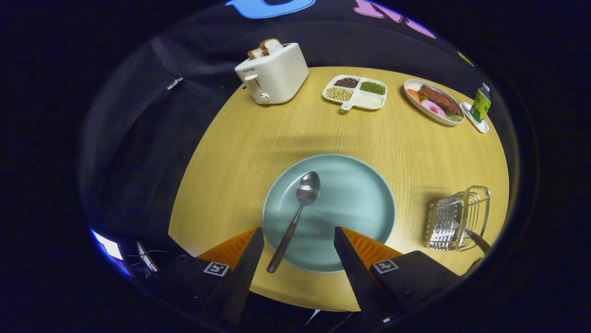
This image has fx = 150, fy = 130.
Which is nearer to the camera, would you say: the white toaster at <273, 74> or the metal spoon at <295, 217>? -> Checking the white toaster at <273, 74> against the metal spoon at <295, 217>, the one with less depth is the metal spoon.
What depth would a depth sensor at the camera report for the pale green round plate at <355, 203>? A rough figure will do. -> The distance from the camera to the pale green round plate at <355, 203> is 224 mm.
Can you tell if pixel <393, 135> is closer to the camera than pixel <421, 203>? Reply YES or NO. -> NO.
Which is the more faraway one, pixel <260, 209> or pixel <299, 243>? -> Depth comparison of pixel <260, 209> and pixel <299, 243>: the farther is pixel <260, 209>.
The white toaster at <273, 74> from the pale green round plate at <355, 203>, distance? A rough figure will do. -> distance from the white toaster at <273, 74> to the pale green round plate at <355, 203> is roughly 358 mm
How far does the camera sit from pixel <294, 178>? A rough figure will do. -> Measured from the camera, pixel <294, 178> is 263 mm away.
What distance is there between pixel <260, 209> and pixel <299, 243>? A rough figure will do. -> The segment joining pixel <260, 209> and pixel <299, 243> has a length of 103 mm.
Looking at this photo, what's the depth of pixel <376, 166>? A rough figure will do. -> From the lens, pixel <376, 166> is about 244 mm away.
